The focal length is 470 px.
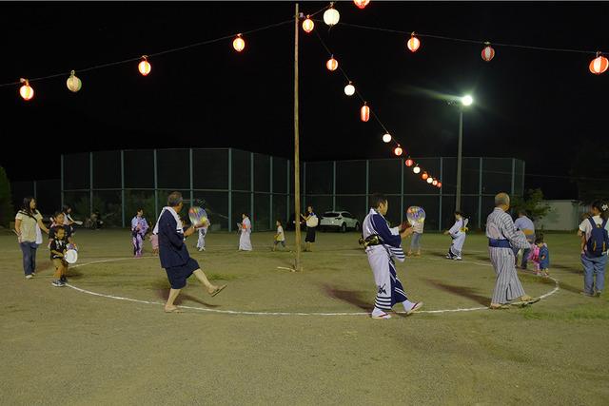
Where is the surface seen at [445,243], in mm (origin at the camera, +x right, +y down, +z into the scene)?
(7293, 2112, 24406)

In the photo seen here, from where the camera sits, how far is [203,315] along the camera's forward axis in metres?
7.54

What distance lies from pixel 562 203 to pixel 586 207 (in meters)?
6.04

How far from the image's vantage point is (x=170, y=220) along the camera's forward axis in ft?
24.2

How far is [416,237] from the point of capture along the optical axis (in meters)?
17.6

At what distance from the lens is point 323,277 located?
1211cm

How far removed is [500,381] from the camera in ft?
15.4

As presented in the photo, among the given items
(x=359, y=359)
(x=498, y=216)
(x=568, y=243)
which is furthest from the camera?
(x=568, y=243)

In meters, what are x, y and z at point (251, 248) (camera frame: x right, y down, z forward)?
(-2.14, 1.85, 19.20)

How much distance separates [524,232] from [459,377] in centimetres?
592

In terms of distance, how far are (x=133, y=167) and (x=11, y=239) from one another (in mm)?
9902

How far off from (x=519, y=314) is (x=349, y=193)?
32986 millimetres

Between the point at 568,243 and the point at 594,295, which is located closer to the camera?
the point at 594,295

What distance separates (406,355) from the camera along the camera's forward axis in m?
5.53

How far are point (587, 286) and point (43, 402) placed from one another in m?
9.71

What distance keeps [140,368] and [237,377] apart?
3.61 feet

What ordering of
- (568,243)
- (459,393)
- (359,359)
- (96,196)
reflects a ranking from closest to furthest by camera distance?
(459,393)
(359,359)
(568,243)
(96,196)

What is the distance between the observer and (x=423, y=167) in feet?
128

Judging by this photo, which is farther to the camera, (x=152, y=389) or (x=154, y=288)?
(x=154, y=288)

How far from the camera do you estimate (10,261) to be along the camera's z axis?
1495cm

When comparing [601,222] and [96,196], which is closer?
[601,222]

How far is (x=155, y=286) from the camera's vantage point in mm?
10250

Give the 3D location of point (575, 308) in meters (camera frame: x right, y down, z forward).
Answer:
(4.75, 1.85, 8.29)
